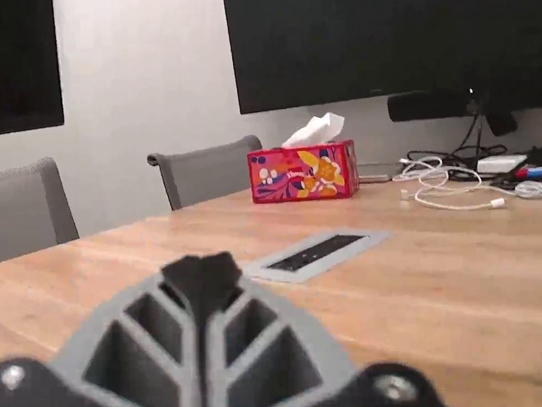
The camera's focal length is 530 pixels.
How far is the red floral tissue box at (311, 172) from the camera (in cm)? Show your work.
Real size ≈ 24.0 cm
Opposite edges: (251, 179), (356, 167)
Apparent size = sqrt((356 - 251)^2 + (179 - 167)^2) = 106 px
Depth = focal length * real size / apparent size = 530 * 24.0 / 106 = 120.0 cm
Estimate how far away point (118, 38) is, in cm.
260.8
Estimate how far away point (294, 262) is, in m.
0.726
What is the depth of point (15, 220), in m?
1.155
